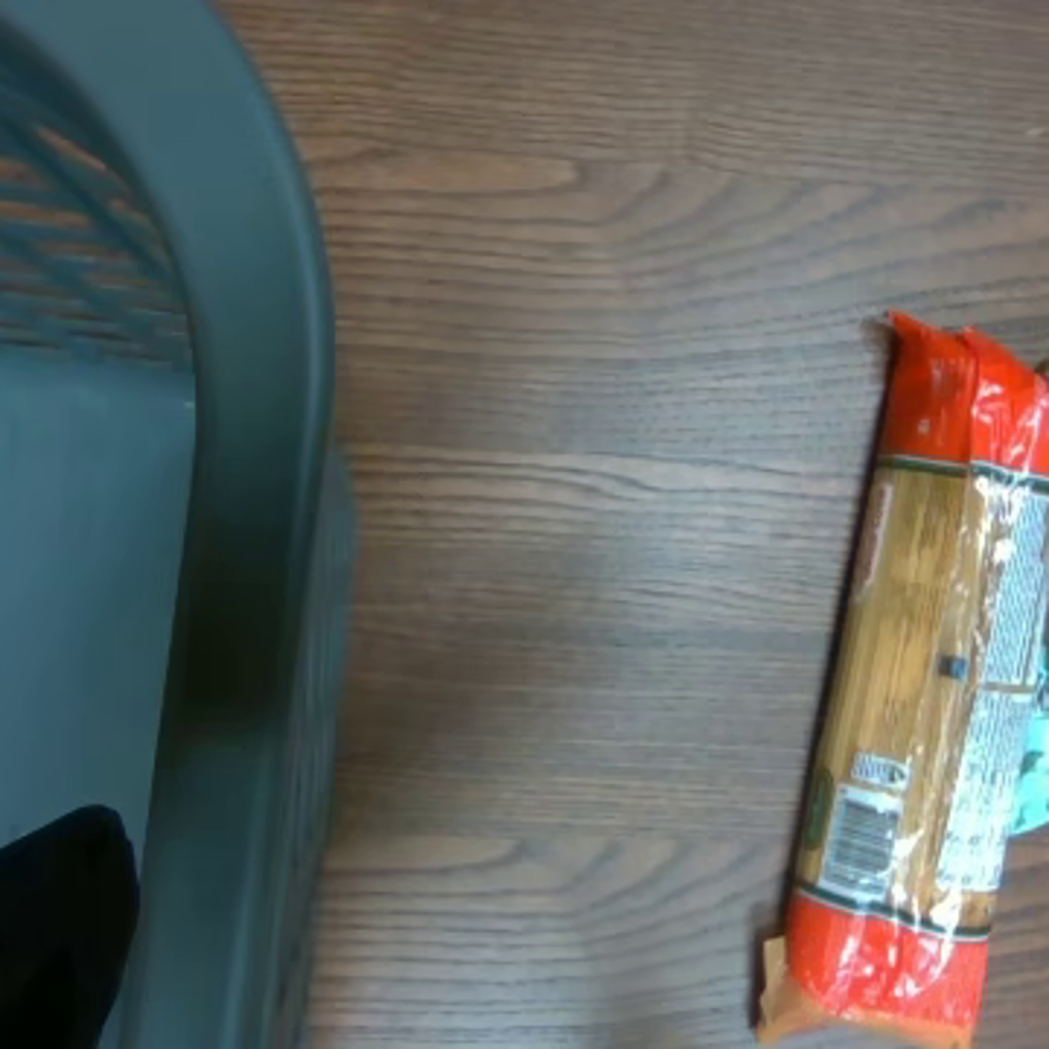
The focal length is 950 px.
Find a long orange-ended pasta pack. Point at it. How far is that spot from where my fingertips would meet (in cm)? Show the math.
Where the fingertips would meet: pixel (608, 862), depth ≈ 9.5 cm
Long orange-ended pasta pack: pixel (878, 960), depth ≈ 37.6 cm
Forward = object depth - fingertip depth = 37.6 - 9.5 = 28.1 cm
Right of the fingertips ≈ 10.5 cm
Down from the fingertips ≈ 13.9 cm
Total distance = √(forward² + right² + down²) = √(28.1² + 10.5² + 13.9²) = 33.1 cm
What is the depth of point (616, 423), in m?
0.40
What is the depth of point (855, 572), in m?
0.39
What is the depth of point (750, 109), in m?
0.40
